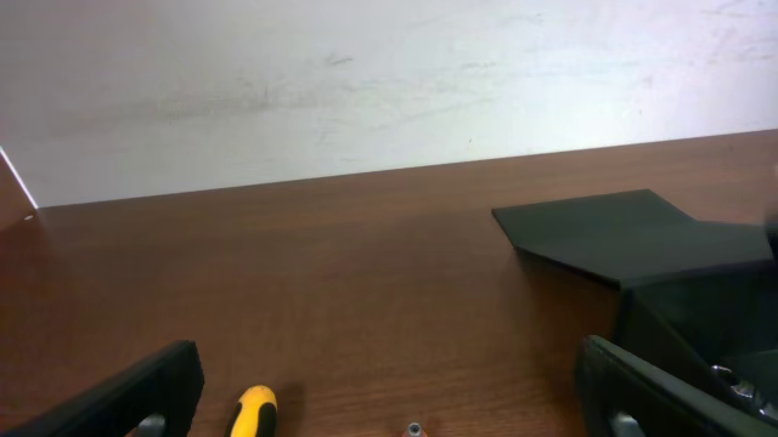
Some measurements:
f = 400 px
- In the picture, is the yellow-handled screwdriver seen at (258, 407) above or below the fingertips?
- Below
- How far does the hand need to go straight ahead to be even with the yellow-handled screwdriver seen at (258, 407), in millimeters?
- Around 97 mm
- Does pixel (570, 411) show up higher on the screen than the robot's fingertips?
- No
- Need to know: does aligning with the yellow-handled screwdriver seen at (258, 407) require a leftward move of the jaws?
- Yes
